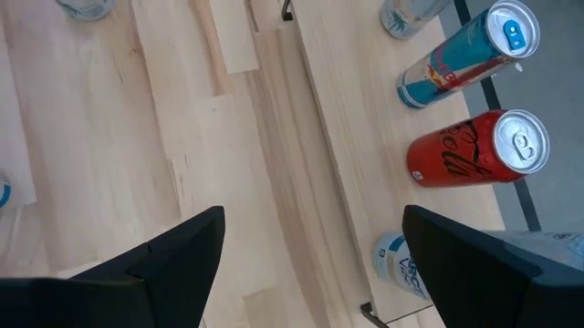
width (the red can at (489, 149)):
5.9cm
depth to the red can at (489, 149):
24.1cm
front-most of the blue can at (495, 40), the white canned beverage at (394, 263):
the blue can
